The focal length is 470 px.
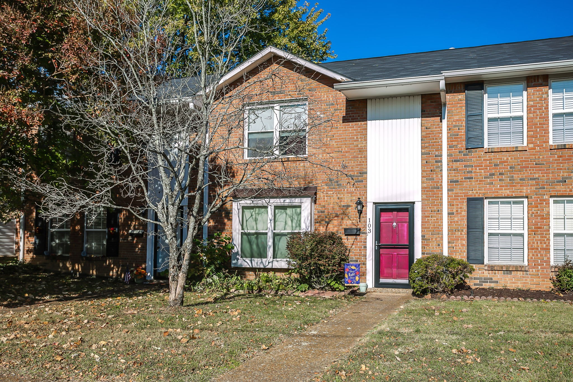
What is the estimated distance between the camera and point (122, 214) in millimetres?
14547

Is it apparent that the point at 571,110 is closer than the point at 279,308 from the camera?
No

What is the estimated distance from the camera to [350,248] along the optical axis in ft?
39.2

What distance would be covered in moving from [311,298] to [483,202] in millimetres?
4658

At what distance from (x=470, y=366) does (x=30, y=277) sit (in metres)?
13.3

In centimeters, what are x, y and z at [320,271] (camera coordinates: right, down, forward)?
(81, 193, 1123)

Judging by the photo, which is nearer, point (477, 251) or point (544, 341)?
point (544, 341)

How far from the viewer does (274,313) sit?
848 centimetres

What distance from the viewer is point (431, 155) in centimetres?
1159

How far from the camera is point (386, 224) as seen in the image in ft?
39.2

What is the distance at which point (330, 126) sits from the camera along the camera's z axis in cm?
1240

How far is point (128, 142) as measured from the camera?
12.2 metres

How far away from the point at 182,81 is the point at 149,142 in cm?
234

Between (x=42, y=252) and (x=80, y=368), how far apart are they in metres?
11.9

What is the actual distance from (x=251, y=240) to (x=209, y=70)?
183 inches

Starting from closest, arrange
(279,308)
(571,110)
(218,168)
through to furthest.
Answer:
(279,308)
(571,110)
(218,168)

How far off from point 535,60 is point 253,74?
7.35m

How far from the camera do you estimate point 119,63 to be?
11281mm

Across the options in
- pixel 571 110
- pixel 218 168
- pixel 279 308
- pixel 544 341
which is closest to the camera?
pixel 544 341

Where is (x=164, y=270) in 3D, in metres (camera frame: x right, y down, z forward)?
(-3.69, 2.40, 14.07)

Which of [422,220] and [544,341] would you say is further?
[422,220]

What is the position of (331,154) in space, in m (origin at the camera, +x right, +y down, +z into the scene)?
(1.19, -0.97, 12.41)

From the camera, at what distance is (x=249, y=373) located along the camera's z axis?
5.22 m
